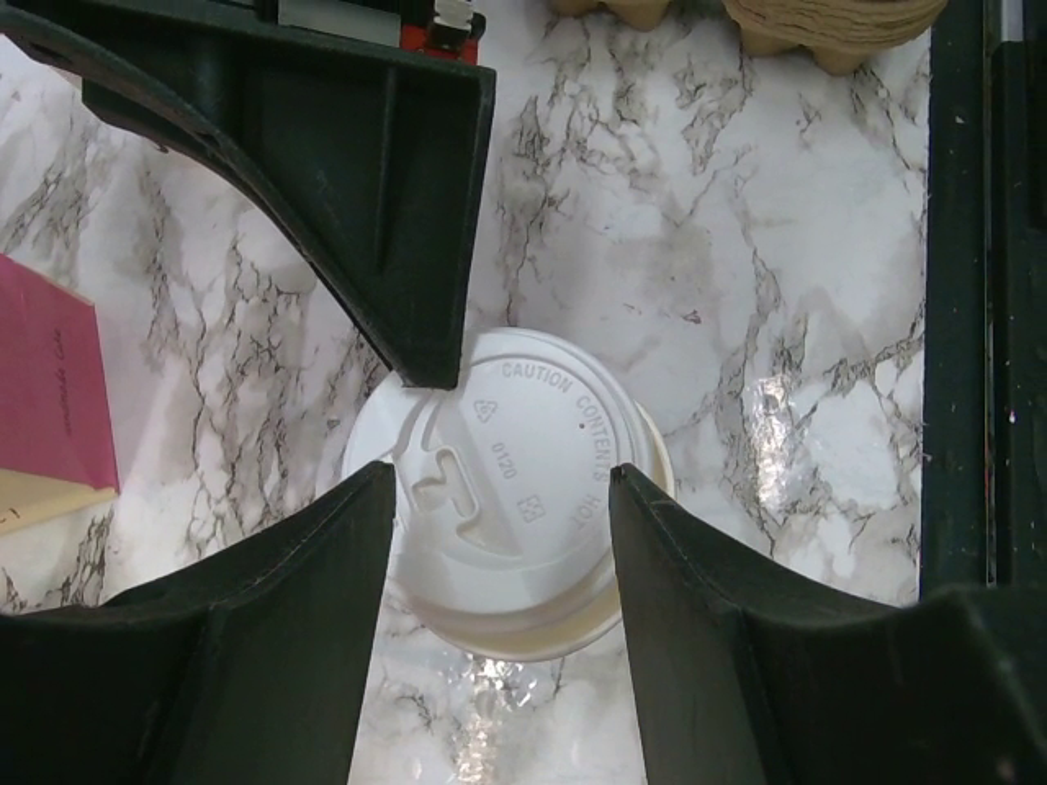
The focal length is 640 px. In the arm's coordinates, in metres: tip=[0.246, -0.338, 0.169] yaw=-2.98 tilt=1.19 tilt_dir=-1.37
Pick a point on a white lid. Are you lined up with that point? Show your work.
White lid: at (503, 458)
Where the gripper would land if it went straight down: (513, 497)
Error right in the image ≈ -0.003 m
Error up in the image ≈ 0.011 m
Image right, in the arm's axes = (cos(yaw), sin(yaw)) = (cos(-2.98), sin(-2.98)) = (-0.987, -0.161)
Image up, in the arm's axes = (-sin(yaw), cos(yaw)) = (0.161, -0.987)
Move = error right × image right + error up × image up = -0.003 × (-0.987, -0.161) + 0.011 × (0.161, -0.987) = (0.005, -0.010) m
Goal = tip + move = (0.246, -0.338) + (0.005, -0.010) = (0.251, -0.348) m
Length of the move = √(0.005² + (-0.010)²) = 0.011 m
Lined up (within 0.02 m)? 0.011 < 0.02, so yes
